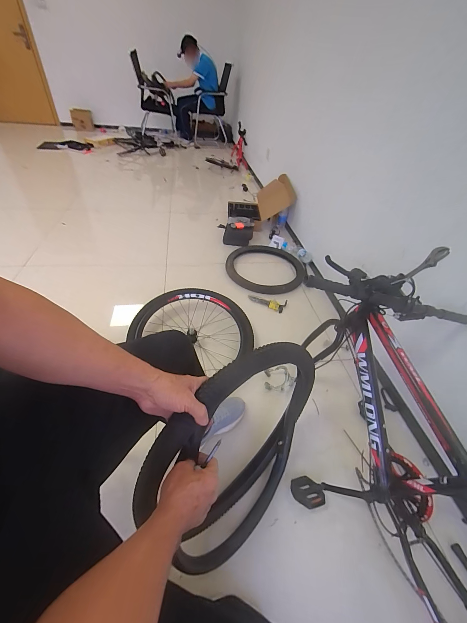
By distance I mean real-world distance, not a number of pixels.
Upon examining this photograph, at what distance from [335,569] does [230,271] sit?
1.26 metres

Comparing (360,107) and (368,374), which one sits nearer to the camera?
(368,374)

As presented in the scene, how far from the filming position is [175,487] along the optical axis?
38.6cm

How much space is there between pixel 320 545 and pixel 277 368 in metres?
0.54

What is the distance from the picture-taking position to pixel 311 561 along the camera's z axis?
2.268 ft

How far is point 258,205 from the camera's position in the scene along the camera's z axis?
83.46 inches

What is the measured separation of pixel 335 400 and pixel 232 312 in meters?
0.56

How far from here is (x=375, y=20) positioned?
27.88 inches

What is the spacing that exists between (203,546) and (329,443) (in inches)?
19.31

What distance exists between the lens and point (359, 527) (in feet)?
2.42

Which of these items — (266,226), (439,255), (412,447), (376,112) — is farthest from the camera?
(266,226)

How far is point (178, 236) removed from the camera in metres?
2.23

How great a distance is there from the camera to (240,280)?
1.49 m

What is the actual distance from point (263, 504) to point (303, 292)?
1009mm

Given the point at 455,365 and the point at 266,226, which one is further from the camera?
the point at 266,226

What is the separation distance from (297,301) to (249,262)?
1.419ft

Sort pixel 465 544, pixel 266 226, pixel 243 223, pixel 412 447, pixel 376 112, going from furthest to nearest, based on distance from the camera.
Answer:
pixel 266 226, pixel 243 223, pixel 376 112, pixel 412 447, pixel 465 544

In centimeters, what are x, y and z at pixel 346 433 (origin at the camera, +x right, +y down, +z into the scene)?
(38.6, 42.0, 90.7)

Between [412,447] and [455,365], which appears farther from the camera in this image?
[412,447]

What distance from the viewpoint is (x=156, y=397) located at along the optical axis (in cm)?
41.9

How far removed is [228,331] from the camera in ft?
3.82

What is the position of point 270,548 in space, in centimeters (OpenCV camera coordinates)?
(10.0, 63.6, 70.9)

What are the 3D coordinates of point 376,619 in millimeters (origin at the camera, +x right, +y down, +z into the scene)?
(334, 716, 614)
